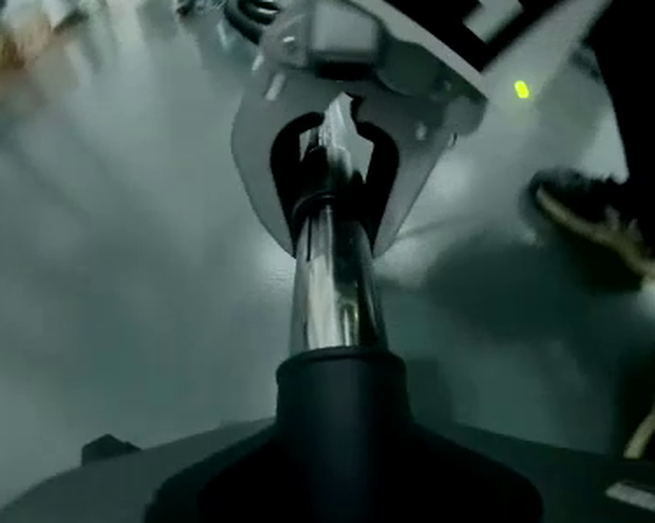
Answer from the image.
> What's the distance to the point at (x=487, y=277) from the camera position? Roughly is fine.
0.30 m.
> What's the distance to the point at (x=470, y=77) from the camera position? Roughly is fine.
0.09 m.
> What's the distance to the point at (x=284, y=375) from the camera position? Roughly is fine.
0.09 m.
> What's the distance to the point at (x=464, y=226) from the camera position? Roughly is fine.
0.34 m.
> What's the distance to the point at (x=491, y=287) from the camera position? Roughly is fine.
0.30 m.
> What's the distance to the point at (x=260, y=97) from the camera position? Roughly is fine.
0.11 m.
